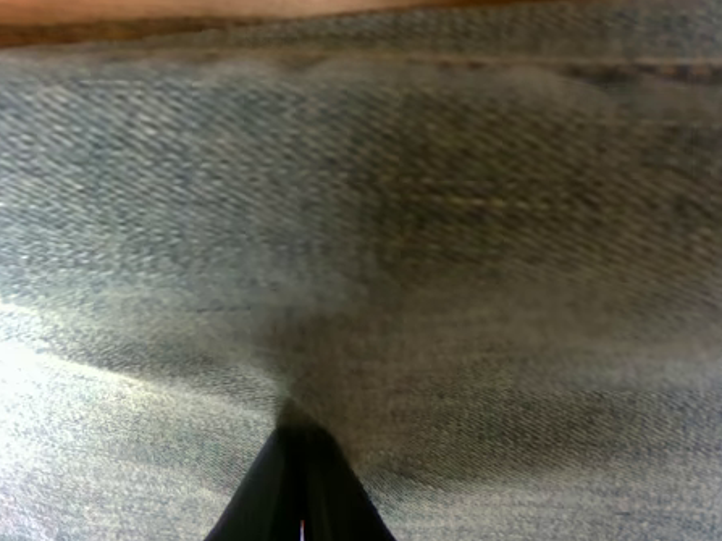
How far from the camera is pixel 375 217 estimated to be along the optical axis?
7.3 cm

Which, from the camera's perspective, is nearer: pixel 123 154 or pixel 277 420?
pixel 123 154

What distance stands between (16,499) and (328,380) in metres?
0.08

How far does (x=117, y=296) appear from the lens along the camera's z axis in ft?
0.26

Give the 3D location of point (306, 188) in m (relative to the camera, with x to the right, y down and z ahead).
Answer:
(-0.008, -0.011, 0.071)

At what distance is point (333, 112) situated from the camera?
2.63 inches

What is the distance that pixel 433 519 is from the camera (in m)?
0.10

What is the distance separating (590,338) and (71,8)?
0.278 ft

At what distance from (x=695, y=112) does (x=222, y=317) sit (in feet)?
0.23

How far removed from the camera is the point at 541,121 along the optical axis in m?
0.07

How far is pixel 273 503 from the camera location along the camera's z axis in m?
0.07

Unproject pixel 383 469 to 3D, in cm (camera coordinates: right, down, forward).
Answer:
(0.4, 3.6, 9.6)

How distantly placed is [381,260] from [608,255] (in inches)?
1.19

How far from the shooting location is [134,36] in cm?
6.5

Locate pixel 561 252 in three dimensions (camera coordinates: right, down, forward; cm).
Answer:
(2.7, -0.2, 7.4)

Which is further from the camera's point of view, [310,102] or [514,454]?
[514,454]

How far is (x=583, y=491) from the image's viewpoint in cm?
9.5

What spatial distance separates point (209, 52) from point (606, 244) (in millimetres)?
58

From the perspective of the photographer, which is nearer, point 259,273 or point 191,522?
point 259,273

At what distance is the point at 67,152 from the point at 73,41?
0.049 ft

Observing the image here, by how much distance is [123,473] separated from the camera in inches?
3.96
